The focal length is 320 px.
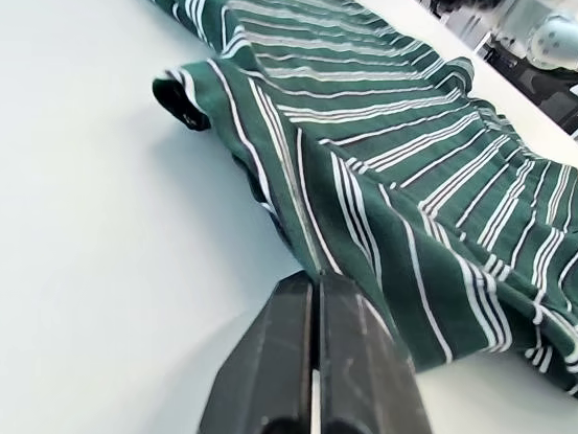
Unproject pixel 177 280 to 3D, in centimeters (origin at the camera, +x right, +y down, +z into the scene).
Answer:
(-3.7, 2.1, 10.5)

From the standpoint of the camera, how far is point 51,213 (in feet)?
0.338

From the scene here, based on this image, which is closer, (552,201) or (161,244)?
(161,244)

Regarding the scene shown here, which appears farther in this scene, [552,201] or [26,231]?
[552,201]

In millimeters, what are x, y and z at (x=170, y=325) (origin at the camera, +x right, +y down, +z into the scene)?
(-36, 33, 96)

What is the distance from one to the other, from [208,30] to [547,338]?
226 mm

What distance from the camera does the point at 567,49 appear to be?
0.328 meters

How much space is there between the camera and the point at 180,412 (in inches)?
3.25

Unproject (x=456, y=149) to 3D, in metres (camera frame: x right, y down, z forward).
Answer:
(0.124, -0.050, 0.234)

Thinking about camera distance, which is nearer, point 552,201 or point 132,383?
point 132,383

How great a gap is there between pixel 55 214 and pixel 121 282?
0.030 meters

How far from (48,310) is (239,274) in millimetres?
55

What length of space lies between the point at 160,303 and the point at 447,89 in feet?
1.206

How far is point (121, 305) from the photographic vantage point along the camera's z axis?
9.4 centimetres

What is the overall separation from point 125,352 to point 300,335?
5.7 centimetres

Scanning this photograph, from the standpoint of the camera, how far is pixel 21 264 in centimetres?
9.0

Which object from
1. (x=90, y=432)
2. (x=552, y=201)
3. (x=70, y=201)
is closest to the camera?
(x=90, y=432)

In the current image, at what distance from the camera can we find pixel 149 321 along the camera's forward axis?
0.094 meters

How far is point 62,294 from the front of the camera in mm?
89

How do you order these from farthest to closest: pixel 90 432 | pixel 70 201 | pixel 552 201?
pixel 552 201 → pixel 70 201 → pixel 90 432

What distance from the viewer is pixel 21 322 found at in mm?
82

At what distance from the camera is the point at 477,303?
104mm
